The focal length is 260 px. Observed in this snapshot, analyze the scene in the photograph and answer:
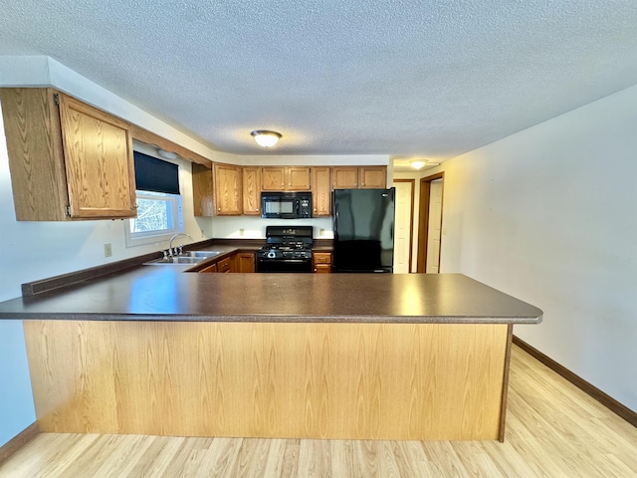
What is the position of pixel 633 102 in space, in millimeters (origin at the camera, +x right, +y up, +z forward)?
(2074, 901, 1738)

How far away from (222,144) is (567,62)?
316 centimetres

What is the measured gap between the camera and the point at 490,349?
1.53 meters

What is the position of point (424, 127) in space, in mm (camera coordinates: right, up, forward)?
(1054, 1103, 2625)

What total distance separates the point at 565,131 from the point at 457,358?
2138 millimetres

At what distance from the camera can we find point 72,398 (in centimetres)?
162

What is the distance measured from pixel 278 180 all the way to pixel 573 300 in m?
3.50

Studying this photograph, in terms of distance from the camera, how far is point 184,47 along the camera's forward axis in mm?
1334

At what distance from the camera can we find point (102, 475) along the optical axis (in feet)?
4.58

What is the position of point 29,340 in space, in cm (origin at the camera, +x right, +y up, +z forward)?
(-172, -60, 157)

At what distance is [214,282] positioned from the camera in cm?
190

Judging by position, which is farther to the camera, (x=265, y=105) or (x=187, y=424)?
(x=265, y=105)

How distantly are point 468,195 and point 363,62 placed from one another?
2.91 m

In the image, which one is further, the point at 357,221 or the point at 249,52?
the point at 357,221

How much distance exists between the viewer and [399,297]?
1.61m

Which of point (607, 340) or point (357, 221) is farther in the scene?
point (357, 221)

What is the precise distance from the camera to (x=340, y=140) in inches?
122

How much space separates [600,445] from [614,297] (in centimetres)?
95

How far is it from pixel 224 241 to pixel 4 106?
9.58 ft

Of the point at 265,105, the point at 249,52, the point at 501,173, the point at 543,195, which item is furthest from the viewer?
the point at 501,173

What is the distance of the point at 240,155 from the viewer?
394cm

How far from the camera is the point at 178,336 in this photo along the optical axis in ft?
5.16

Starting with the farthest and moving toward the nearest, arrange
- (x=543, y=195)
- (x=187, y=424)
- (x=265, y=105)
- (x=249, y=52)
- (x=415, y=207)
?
(x=415, y=207) > (x=543, y=195) > (x=265, y=105) > (x=187, y=424) > (x=249, y=52)
